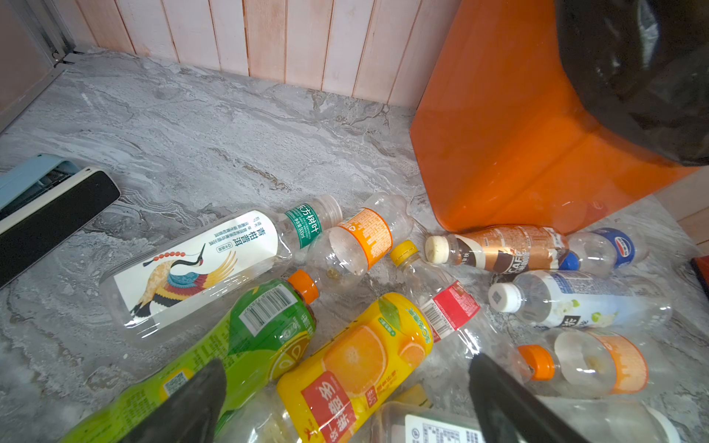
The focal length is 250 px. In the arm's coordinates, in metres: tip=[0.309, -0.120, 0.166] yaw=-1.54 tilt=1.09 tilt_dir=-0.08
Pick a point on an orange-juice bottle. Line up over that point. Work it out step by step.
Orange-juice bottle: pixel (356, 356)
Spot straight below the gripper: (316, 392)
Error right in the picture ≈ 0.030 m
Error up in the picture ≈ 0.022 m
Picture right, in the arm's axes = (cos(yaw), sin(yaw)) = (cos(-1.54), sin(-1.54)) = (0.031, -1.000)
Picture up, in the arm's axes = (-sin(yaw), cos(yaw)) = (1.000, 0.031)
Move = error right * picture right + error up * picture up = 0.030 * (0.031, -1.000) + 0.022 * (1.000, 0.031) = (0.023, -0.029) m
Goal = tip + move = (0.309, -0.120) + (0.023, -0.029) = (0.332, -0.149) m
Length of the move = sqrt(0.023^2 + (-0.029)^2) = 0.037 m
Lined up before moving (within 0.02 m)? 0.037 >= 0.02, so no
